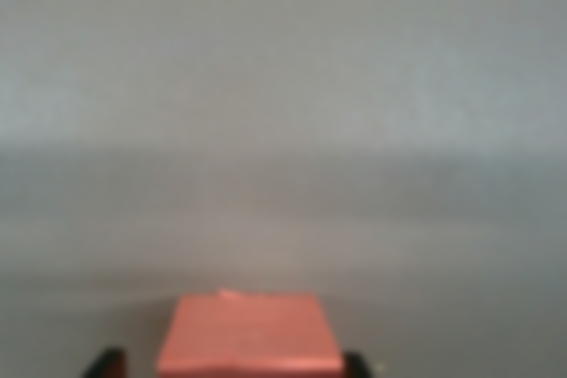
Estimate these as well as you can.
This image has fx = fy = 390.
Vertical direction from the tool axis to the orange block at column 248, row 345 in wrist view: up
